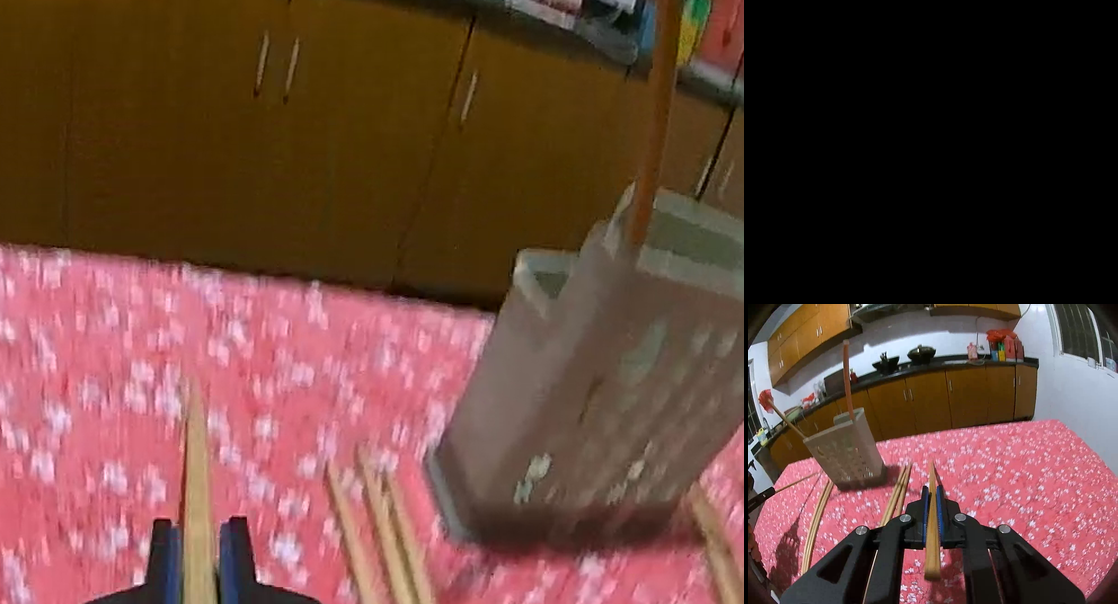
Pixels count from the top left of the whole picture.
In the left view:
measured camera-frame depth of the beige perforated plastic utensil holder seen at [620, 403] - 0.25 metres
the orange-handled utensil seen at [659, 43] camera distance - 0.16 metres
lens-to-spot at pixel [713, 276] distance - 0.22 metres
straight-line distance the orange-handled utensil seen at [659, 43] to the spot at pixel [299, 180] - 1.29 metres
